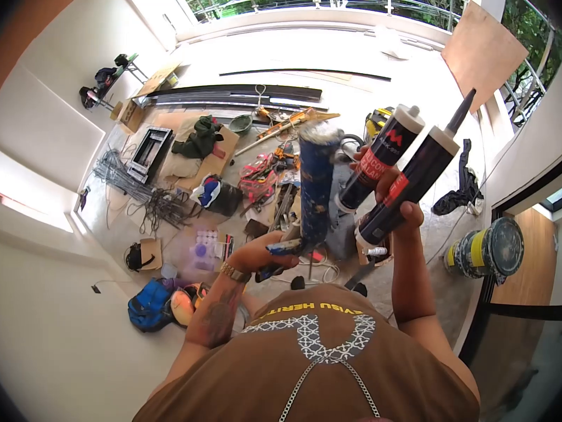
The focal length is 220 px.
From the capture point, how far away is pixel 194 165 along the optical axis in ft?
5.156

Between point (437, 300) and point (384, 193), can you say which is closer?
point (384, 193)

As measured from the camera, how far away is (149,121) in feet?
8.309

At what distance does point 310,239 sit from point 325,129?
4.723 feet

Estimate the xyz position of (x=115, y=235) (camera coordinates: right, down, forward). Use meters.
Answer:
(-1.939, 0.293, 1.958)

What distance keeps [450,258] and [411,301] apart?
1178mm

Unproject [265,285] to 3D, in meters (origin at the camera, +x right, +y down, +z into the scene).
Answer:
(-0.110, 0.541, 1.496)

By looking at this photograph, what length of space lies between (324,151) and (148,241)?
219.9 centimetres

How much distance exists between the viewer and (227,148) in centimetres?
162.0

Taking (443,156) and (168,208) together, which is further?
(168,208)

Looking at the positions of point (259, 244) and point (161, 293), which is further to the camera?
point (161, 293)

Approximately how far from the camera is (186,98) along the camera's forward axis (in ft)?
8.221

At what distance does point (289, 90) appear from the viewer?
2001mm

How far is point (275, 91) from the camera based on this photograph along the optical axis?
2034mm

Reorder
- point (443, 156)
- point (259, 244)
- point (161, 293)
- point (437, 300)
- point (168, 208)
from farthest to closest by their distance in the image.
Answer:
point (168, 208) → point (161, 293) → point (437, 300) → point (259, 244) → point (443, 156)

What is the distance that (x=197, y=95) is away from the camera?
7.919ft

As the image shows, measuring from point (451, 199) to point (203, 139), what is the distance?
1988 millimetres

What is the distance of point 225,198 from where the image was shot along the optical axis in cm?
169.9

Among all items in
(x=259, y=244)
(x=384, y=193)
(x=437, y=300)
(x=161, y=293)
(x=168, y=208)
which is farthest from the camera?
(x=168, y=208)

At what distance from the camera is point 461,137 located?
1468mm

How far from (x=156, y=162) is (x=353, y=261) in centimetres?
211.4

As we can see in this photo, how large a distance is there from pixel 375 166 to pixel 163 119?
9.583ft

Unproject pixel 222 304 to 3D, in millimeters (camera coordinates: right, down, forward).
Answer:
(-120, 192, 404)
